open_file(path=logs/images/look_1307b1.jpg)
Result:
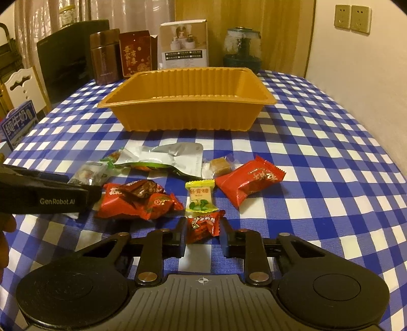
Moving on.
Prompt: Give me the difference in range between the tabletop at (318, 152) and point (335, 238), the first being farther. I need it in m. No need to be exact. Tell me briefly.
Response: Approximately 0.11 metres.

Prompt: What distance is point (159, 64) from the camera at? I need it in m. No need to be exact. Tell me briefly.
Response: It's roughly 0.58 metres from the lens.

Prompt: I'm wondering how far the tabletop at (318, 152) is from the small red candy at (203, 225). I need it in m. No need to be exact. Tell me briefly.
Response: Around 0.23 metres, point to point.

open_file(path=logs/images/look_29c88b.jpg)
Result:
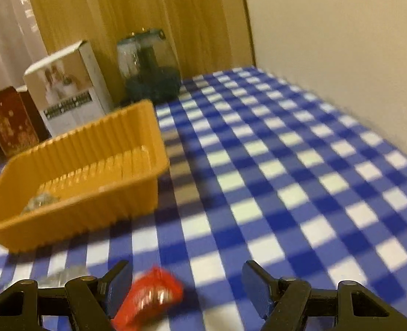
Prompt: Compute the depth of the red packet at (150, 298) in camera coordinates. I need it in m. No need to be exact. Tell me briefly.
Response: Around 0.18 metres.

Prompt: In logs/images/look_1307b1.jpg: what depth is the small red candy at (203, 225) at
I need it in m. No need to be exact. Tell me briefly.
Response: It's 0.17 metres away.

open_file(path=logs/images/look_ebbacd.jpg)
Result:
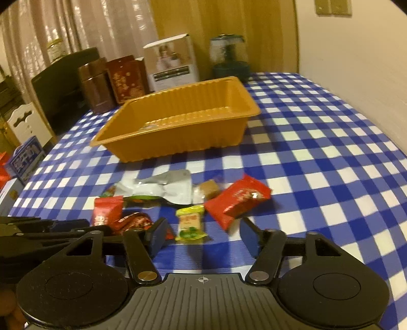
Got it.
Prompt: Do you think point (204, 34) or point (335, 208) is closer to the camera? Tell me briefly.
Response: Point (335, 208), by the look of it.

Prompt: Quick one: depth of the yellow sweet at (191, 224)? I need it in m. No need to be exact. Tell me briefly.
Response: It's 0.20 metres away.

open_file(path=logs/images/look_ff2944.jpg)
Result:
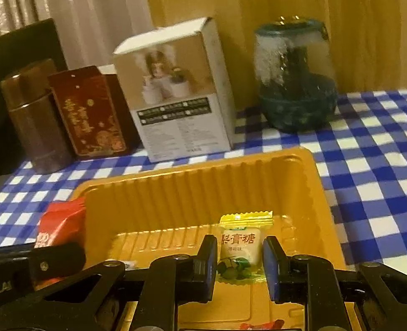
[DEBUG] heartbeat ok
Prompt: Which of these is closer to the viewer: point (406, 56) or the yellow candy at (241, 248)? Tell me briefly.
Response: the yellow candy at (241, 248)

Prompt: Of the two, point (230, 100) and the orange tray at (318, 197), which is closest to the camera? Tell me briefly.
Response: The orange tray at (318, 197) is closest.

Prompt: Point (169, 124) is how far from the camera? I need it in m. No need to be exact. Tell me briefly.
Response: Roughly 0.46 metres from the viewpoint.

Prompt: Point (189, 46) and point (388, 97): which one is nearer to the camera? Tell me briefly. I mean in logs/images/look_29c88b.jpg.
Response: Point (388, 97) is the nearer one.

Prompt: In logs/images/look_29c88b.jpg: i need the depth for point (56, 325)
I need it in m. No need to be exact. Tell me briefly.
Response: The depth is 0.19 metres.

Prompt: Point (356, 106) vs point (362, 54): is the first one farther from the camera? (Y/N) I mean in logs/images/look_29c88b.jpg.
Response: Y

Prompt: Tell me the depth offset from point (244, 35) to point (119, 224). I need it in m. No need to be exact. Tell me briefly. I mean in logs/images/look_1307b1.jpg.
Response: Close to -0.26 metres.

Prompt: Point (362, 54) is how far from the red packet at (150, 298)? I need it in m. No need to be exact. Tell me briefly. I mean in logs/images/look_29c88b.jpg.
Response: approx 0.41 metres

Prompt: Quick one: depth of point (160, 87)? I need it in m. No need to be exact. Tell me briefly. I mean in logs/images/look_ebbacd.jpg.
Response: Close to 0.53 metres.

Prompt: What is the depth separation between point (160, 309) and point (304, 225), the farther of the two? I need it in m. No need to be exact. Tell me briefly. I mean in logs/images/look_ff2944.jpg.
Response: Close to 0.20 metres.

